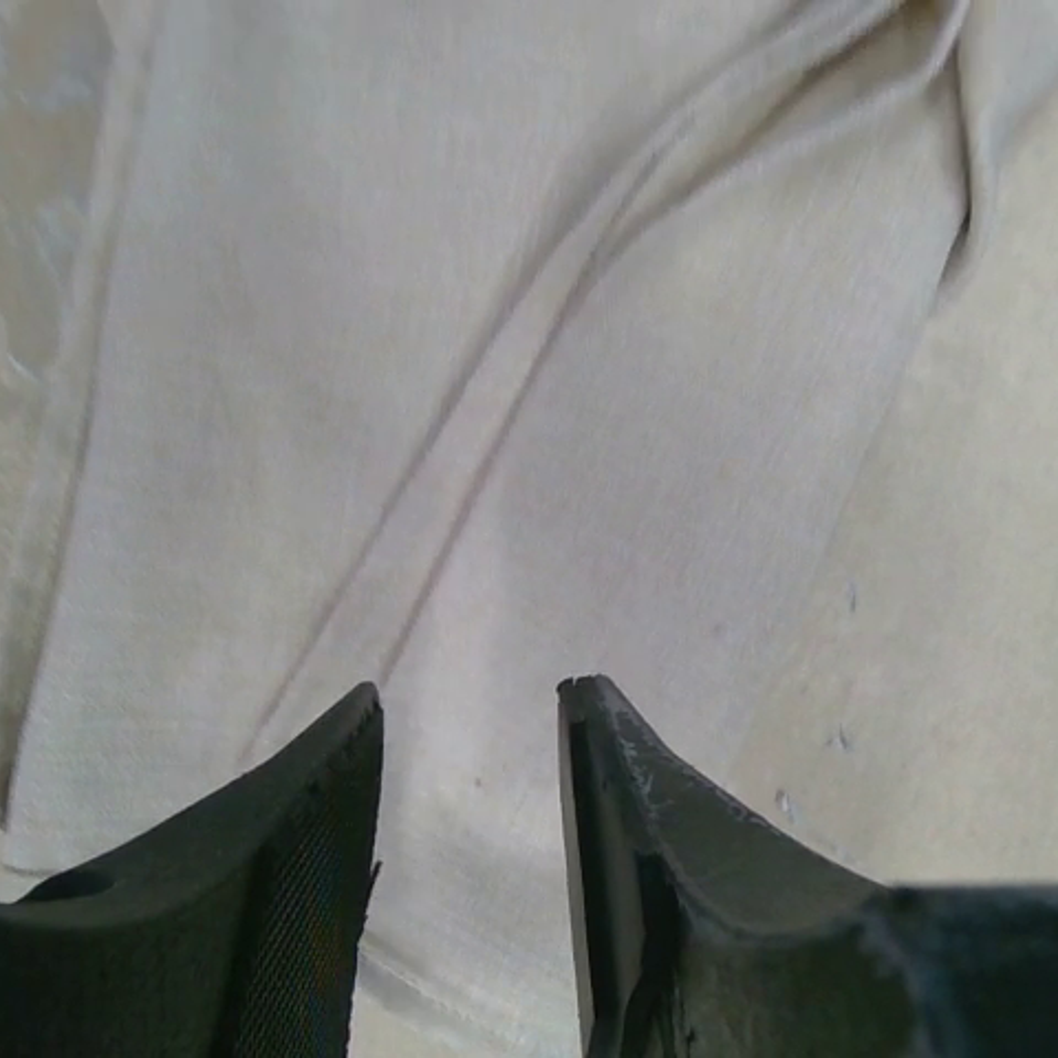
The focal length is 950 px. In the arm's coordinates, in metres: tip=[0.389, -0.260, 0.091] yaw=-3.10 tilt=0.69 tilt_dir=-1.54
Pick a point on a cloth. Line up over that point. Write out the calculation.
Cloth: pixel (556, 236)
Going straight down, the gripper lands at: (496, 599)
Error right in the image ≈ 0.013 m
Error up in the image ≈ 0.083 m
Image right, in the arm's axes = (cos(yaw), sin(yaw)) = (cos(-3.10), sin(-3.10)) = (-0.999, -0.042)
Image up, in the arm's axes = (-sin(yaw), cos(yaw)) = (0.042, -0.999)
Move = error right · image right + error up · image up = 0.013 · (-0.999, -0.042) + 0.083 · (0.042, -0.999) = (-0.010, -0.083) m
New position = tip + move = (0.389, -0.260) + (-0.010, -0.083) = (0.379, -0.343) m
Length of the move = √((-0.010)² + (-0.083)²) = 0.084 m
Lined up to begin with (within 0.02 m)? 0.084 ≥ 0.02, so no
